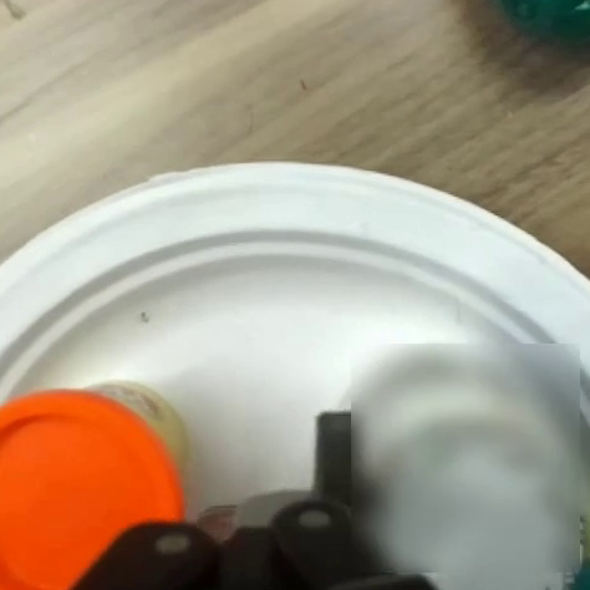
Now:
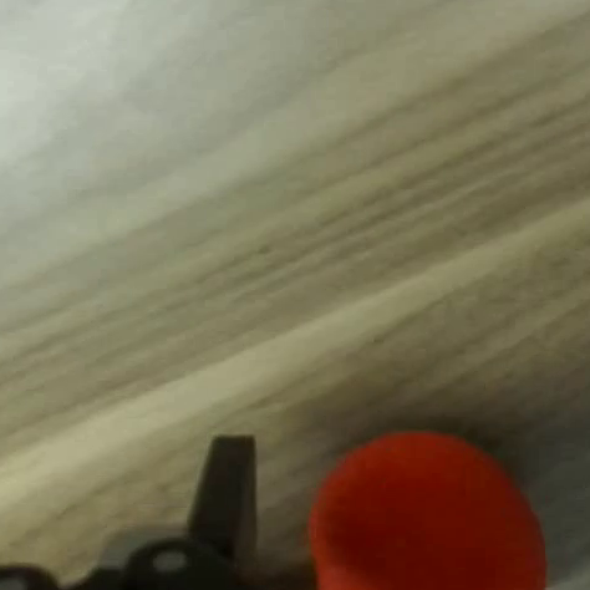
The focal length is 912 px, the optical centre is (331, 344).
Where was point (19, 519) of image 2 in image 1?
[118, 145]
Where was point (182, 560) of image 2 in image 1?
on the gripper
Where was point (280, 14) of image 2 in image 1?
out of view
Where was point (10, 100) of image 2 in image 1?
out of view
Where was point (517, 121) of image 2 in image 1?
out of view
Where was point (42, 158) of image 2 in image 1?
out of view
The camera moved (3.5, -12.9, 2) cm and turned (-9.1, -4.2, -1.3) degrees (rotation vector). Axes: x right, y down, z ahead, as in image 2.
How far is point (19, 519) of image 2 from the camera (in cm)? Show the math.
In image 1: (118, 145)
Lens distortion: small
Corrected for the turn = (118, 145) rotated by (9.1, 4.2, 1.3) degrees = (185, -14)
Disparity in y = -14 - 519 = -533 px
Pixels from centre = -14 - 344 = -358 px
Depth = (focal length · move down - pixels from centre · move ahead) / disparity = (912 · (-12.9) - (-358) · 2) / (-533) = (-11764.8 - (-716)) / (-533) = -11048.8 / (-533) = 20.7 cm
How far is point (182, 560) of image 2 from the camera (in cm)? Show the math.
In image 1: it moves with the camera, so can't triangulate
Estimated depth ≈ 11.4 cm
